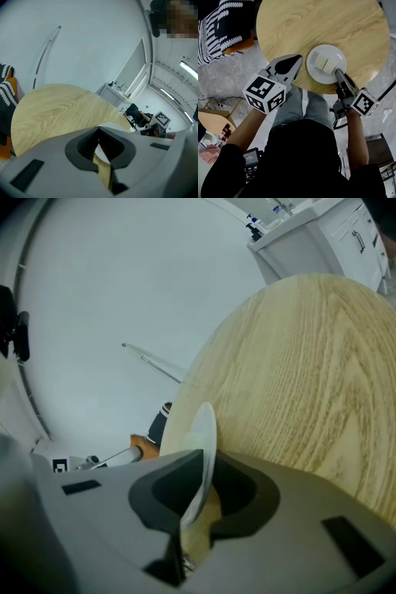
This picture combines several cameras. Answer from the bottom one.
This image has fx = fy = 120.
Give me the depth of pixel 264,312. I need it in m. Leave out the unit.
0.166
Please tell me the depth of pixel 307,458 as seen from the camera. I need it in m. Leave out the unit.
0.055
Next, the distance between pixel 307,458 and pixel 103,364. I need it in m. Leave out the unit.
1.183
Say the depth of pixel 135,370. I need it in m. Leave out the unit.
0.871
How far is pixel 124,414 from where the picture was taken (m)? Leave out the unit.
1.171
